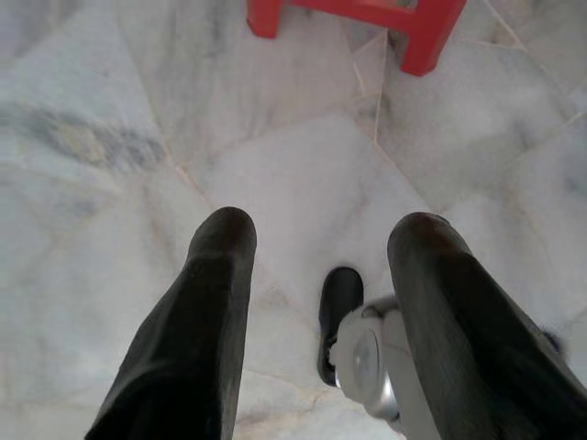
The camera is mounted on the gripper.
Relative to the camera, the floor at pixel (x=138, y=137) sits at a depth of 67.4 cm.
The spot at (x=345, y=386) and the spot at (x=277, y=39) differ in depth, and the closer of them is the spot at (x=345, y=386).
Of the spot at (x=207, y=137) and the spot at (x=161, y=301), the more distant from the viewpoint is the spot at (x=207, y=137).
